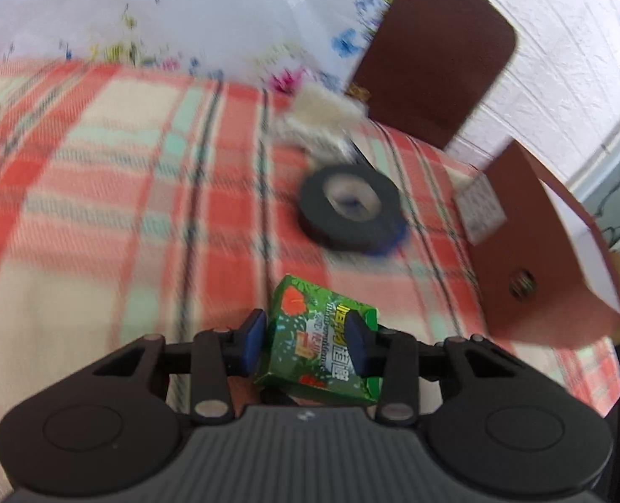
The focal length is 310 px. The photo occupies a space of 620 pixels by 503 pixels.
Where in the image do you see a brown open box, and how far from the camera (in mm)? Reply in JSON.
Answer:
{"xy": [536, 251], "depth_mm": 214}

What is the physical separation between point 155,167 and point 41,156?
87 millimetres

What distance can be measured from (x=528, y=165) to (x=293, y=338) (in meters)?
0.259

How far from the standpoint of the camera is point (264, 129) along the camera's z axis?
0.848ft

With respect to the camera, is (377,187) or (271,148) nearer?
(377,187)

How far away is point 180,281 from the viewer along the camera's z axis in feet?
0.498

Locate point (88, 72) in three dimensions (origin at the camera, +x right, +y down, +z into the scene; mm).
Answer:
(-213, -173, 209)

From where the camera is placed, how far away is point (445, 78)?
34.4cm

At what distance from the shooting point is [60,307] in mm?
114

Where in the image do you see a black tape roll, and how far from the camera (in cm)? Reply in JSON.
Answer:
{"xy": [349, 206], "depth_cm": 20.9}

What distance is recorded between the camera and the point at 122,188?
0.540 ft

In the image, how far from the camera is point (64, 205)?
0.140m

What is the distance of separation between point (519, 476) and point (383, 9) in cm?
38.5

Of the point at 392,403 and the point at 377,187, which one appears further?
the point at 377,187

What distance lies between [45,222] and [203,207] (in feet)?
0.329

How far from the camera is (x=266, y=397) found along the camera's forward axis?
0.130m

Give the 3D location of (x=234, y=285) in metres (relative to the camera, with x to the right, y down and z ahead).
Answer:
(-0.040, 0.018, 0.165)

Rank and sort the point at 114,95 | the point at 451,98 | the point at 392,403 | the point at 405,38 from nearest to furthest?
the point at 392,403
the point at 114,95
the point at 405,38
the point at 451,98

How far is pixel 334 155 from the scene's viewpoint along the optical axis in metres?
0.253

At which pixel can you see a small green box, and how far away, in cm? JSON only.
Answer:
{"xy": [320, 345], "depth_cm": 14.1}
